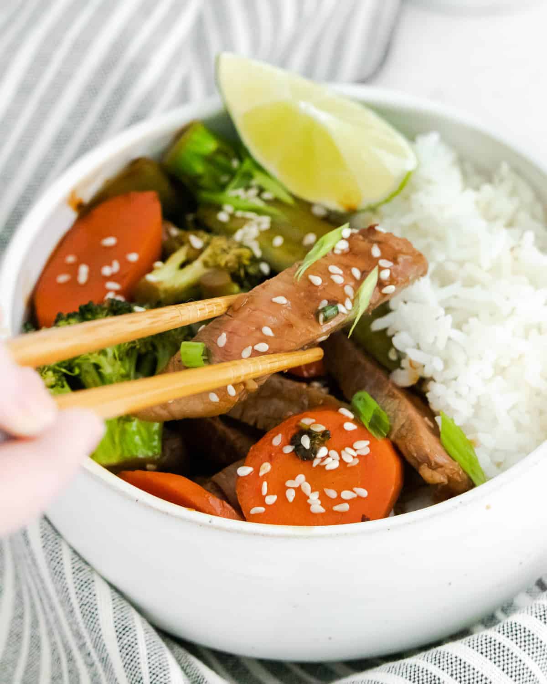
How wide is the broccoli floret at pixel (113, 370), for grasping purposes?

4.0 centimetres

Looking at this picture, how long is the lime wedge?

6.0 centimetres

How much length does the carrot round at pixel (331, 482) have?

3.7 centimetres

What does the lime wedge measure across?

2.9 centimetres

